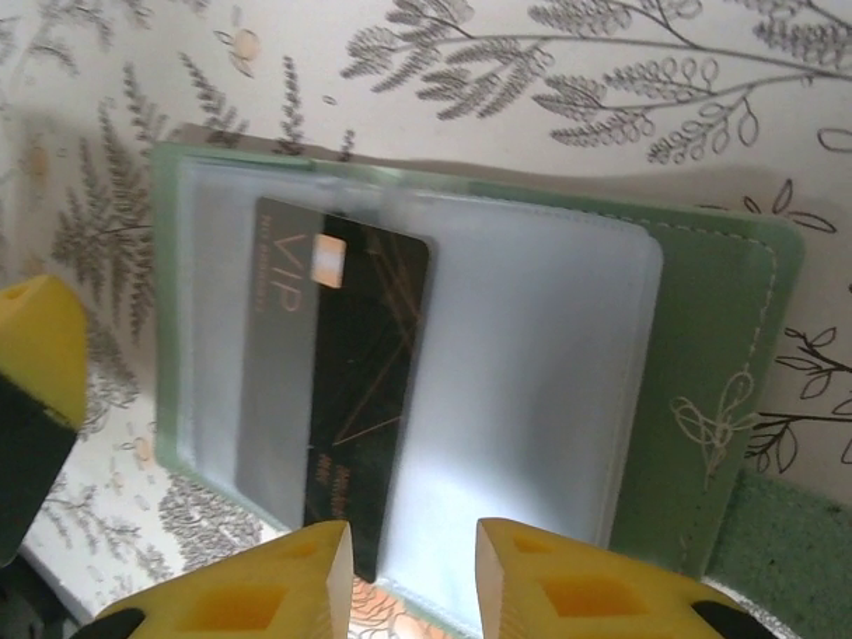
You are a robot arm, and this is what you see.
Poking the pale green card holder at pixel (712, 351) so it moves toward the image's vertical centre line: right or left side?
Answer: right
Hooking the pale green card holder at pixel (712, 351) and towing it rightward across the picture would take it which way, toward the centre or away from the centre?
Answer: away from the centre
